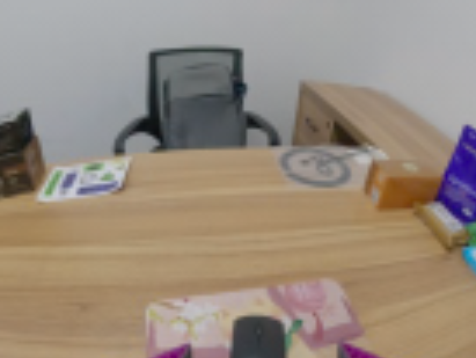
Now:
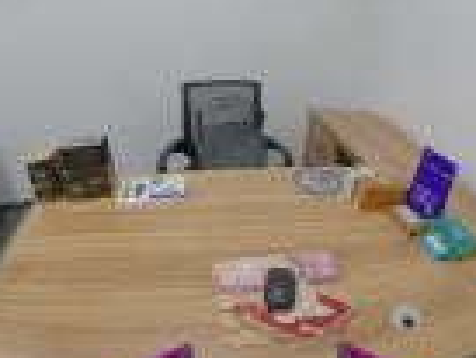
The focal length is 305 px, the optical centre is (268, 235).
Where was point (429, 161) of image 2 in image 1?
[470, 144]
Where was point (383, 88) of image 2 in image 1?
[387, 62]
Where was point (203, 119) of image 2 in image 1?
[171, 92]
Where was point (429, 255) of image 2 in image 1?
[475, 278]
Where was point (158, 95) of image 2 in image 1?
[125, 69]
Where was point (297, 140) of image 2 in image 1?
[285, 118]
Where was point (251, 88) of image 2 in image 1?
[231, 56]
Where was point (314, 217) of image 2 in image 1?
[313, 220]
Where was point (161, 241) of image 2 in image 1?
[77, 262]
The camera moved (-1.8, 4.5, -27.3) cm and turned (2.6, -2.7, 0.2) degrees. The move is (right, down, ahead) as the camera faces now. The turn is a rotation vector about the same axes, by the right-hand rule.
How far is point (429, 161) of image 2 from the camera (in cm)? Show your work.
In image 1: (470, 144)
Lens distortion: too large to triangulate
Estimated depth: about 76.9 cm
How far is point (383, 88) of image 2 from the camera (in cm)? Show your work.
In image 1: (387, 62)
Lens distortion: too large to triangulate
Estimated depth: about 161.7 cm
